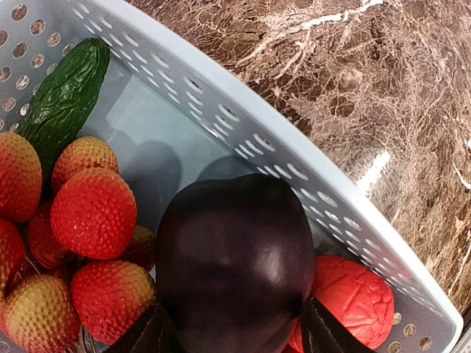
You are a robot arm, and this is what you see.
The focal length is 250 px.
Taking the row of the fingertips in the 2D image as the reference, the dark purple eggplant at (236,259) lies above it.
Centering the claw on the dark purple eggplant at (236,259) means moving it 0.00 meters to the right and 0.03 meters up.
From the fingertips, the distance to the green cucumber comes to 0.12 meters.
